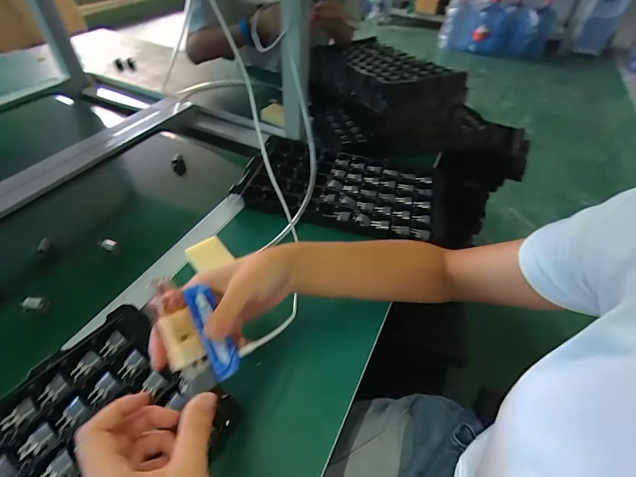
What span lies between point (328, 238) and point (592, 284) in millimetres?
380

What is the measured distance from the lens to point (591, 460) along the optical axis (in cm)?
20.6

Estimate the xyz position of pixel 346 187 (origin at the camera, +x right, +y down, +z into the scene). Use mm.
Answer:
(52, -95, 615)

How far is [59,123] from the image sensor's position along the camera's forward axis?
944 mm

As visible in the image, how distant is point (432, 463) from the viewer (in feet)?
1.408

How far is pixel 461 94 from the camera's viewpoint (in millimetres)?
750

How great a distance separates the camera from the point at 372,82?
65.7 cm

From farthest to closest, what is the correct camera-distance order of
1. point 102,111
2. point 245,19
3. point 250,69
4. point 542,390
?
point 250,69 > point 102,111 > point 245,19 > point 542,390

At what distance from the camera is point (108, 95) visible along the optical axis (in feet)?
3.174

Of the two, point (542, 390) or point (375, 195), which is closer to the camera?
point (542, 390)

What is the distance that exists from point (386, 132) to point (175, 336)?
62.8 centimetres

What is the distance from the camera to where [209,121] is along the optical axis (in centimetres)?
85.5

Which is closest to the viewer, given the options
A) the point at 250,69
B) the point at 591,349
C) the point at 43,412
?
the point at 591,349

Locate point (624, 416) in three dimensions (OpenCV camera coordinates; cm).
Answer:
(17.5, 10.1, 19.9)

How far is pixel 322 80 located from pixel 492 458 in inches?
29.59

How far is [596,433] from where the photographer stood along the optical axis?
0.210 meters

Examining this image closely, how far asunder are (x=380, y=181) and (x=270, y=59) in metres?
0.572

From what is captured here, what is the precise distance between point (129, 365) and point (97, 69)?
1.061 m

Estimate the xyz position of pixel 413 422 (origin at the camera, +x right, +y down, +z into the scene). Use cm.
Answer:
(13.2, 25.5, 48.2)

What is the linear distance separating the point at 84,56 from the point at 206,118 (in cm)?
52.8

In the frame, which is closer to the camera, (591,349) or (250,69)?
(591,349)

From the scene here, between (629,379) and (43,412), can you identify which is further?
(43,412)

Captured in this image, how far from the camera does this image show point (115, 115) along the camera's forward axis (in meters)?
0.893
